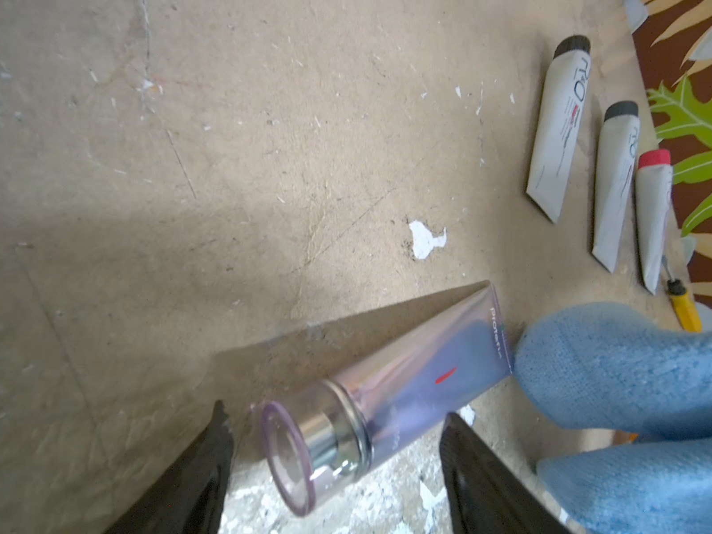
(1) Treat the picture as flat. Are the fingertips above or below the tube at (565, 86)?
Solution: below
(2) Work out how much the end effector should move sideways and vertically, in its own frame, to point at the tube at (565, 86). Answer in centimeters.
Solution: right: 19.0 cm, up: 9.9 cm
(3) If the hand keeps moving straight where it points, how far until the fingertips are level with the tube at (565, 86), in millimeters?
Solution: 226 mm
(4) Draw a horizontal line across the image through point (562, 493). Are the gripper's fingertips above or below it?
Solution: above
